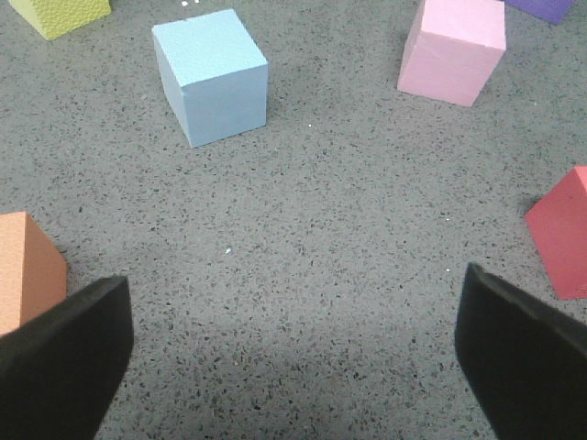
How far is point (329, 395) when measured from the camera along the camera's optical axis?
0.245m

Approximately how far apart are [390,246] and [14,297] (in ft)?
0.691

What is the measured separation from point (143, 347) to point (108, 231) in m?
0.079

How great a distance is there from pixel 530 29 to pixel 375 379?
0.371m

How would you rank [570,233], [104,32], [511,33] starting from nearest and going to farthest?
1. [570,233]
2. [104,32]
3. [511,33]

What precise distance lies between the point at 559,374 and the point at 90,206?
283 millimetres

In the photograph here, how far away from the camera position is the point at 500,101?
380 millimetres

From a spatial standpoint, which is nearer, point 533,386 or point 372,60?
point 533,386

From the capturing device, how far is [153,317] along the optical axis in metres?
0.258

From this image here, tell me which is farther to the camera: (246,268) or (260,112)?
(260,112)

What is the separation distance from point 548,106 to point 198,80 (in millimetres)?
291

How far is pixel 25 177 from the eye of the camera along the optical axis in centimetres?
30.0

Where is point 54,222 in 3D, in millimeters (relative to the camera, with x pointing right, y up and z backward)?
(-150, -14, -284)

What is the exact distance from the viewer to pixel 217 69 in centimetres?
28.5

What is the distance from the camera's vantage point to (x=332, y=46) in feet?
1.309

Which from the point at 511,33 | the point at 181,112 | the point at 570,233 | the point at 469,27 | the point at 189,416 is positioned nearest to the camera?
the point at 189,416

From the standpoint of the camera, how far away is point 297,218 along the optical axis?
0.301 m

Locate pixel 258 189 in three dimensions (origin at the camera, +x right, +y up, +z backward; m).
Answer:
(-0.025, 0.007, -0.311)

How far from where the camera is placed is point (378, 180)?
325 mm

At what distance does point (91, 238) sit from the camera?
11.05 inches

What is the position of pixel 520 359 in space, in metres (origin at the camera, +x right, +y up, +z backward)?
(0.039, -0.028, -0.078)

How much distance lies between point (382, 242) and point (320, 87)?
14.6 cm

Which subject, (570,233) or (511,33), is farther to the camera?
(511,33)
